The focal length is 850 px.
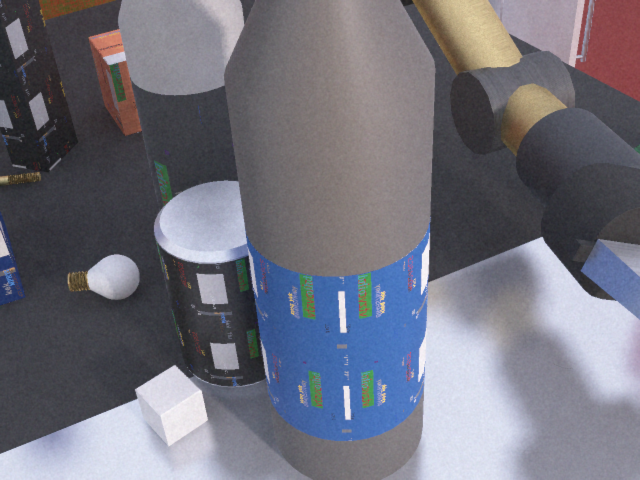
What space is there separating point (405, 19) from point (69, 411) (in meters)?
0.327

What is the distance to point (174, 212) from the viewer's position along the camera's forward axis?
1.594ft

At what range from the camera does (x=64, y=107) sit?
2.397 feet

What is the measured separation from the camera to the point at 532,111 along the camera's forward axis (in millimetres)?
543

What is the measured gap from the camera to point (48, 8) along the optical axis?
964 millimetres

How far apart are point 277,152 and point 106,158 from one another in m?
0.439

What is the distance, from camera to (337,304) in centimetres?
37.9

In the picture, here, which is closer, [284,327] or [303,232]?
[303,232]

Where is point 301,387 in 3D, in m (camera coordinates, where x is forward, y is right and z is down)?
(0.423, -0.009, 0.074)

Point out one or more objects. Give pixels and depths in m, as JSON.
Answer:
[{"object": "bulb", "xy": [108, 278], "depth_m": 0.575}, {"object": "can", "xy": [211, 284], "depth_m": 0.467}]

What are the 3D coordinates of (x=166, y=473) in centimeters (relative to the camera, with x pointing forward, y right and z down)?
(48.0, -8.7, 13.2)

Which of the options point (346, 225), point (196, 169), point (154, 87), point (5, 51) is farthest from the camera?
point (5, 51)

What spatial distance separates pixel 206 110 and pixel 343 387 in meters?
0.203

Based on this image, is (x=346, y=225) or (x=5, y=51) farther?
(x=5, y=51)

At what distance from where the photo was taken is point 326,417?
43.1 cm

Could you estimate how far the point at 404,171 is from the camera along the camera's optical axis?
0.347 m

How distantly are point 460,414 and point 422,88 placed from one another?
0.777 ft

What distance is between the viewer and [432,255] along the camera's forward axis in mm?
614
